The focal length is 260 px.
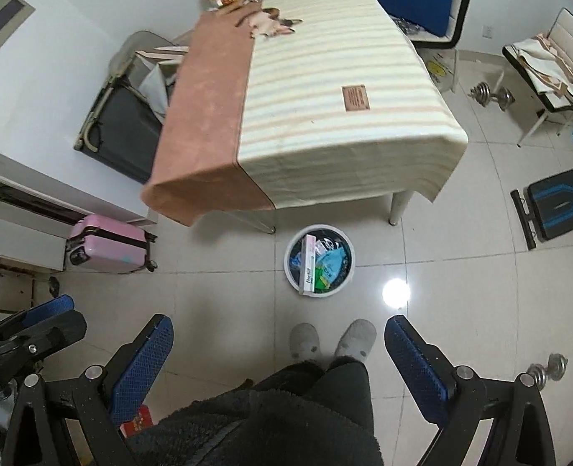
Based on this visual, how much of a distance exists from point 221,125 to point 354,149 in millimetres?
309

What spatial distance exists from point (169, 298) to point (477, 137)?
194.5 cm

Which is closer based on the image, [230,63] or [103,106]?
[230,63]

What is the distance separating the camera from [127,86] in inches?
41.68

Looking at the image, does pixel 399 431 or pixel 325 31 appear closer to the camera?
pixel 325 31

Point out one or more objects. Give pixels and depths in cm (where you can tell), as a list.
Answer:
- weight bench [565,204]
- white round trash bin [322,262]: 91.8 cm
- pink suitcase [109,250]: 112.6 cm

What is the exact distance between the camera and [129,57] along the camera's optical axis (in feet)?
3.436

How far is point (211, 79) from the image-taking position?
635mm

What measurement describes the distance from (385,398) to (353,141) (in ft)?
3.389

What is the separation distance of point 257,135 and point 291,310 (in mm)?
825

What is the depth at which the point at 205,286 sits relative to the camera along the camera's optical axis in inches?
50.58

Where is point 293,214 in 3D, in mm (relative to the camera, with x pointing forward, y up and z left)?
(1244, 86, -33)

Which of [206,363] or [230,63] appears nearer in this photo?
[230,63]

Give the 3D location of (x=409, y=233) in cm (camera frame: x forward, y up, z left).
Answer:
(105.7, 0.2, -54.6)

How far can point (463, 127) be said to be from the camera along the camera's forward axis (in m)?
1.091

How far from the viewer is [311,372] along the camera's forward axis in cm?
83.7

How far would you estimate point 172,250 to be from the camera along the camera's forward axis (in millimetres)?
1415

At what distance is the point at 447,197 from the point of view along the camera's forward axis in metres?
1.041
